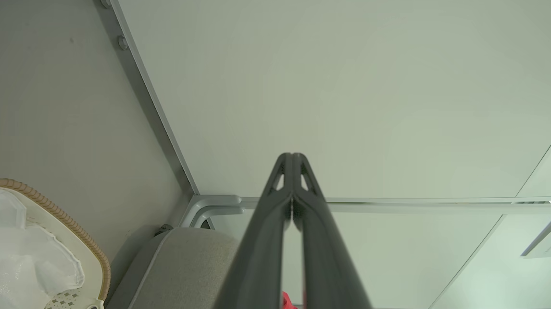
> How far is the point at (109, 47) to the point at (392, 58) (centimetres)? A rough figure will do. Tell me briefly.
About 74 centimetres, straight-line.
> camera to the point at (479, 20) distance pls
In centimetres, please. A rough figure will do. Tell me briefly.
Approximately 48 centimetres.
> What's the camera's distance to the point at (109, 47) (centimetres)? A rough figure will do. Tell me briefly.
Estimated at 63 centimetres.
> camera to the point at (102, 97) distance pls
In centimetres, please. A rough figure will do. Tell me briefly.
The depth is 62 centimetres.
> What's the z-distance of the point at (507, 77) from the camera (centimetres)? A rough figure will do. Tell me briefly.
Maybe 53 centimetres.
> I want to know how far the point at (392, 58) is from the camera. In centimetres, please. A rough figure will do. Tell me briefly.
The depth is 56 centimetres.
> distance from camera to the point at (148, 8) (centimetres)? A rough figure will do. Tell me briefly.
Close to 55 centimetres.
> Estimate depth: the point at (303, 67). In centimetres, please. A rough figure will do. Tell me briefly.
Its depth is about 60 centimetres.
